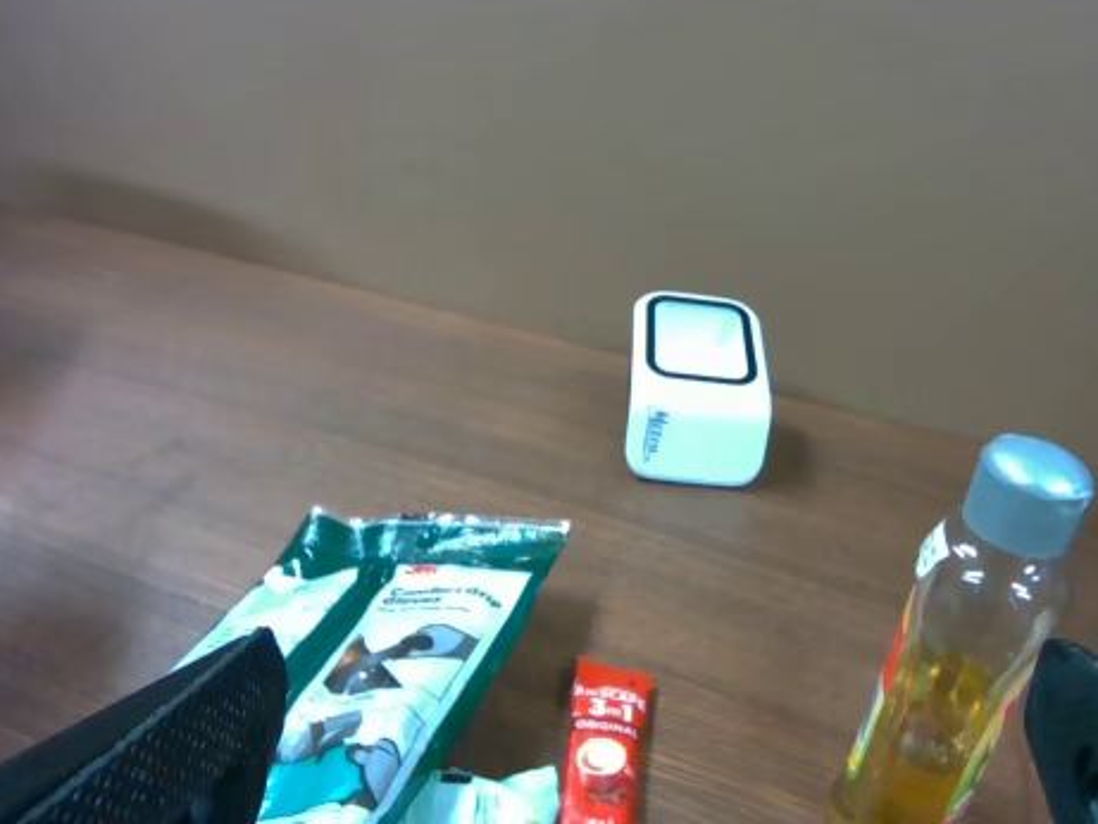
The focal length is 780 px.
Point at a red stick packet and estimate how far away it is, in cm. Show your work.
Pixel: (608, 701)
Opposite edges: (570, 740), (641, 749)
Span in the image = √((641 - 570)² + (749 - 740)²) = 72 px
True span ≈ 2.7 cm
Depth = focal length · true span / span in the image = 780 · 2.7 / 72 = 29.2 cm
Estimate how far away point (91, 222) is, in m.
0.801
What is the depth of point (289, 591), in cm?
34.3
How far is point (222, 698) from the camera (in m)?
0.081
